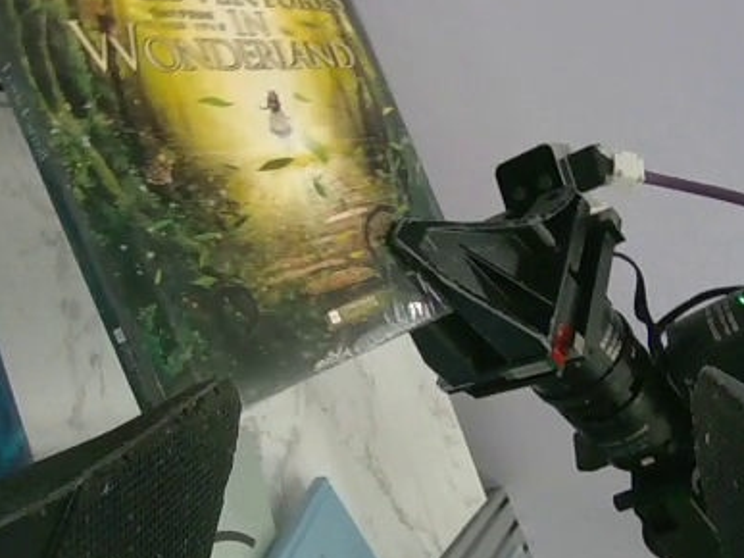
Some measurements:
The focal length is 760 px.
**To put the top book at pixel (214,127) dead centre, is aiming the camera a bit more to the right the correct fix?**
no

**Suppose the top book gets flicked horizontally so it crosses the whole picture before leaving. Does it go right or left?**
right

